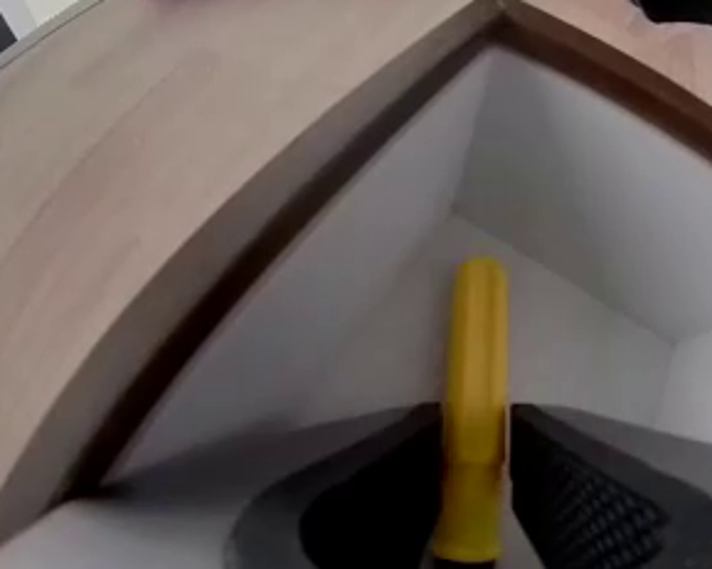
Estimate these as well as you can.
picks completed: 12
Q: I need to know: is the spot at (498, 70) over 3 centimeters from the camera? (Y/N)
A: Y
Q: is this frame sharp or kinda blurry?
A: It's fairly soft and blurry, with little fine detail.
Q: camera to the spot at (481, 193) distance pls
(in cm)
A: Depth: 12.6 centimeters.
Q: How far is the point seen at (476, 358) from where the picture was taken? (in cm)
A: About 10.2 centimeters from the camera.
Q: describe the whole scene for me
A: A gripper with black fingers is holding a yellow, rod-shaped object upright in the frame. Behind it is an open compartment with white inner sides and a brown edge. A light wood-look surface runs along the upper left.
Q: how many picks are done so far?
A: 12 picks
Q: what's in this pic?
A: A close-up of a yellow stick-like object held between two black gripper fingers, with a white-lined box or drawer behind it.
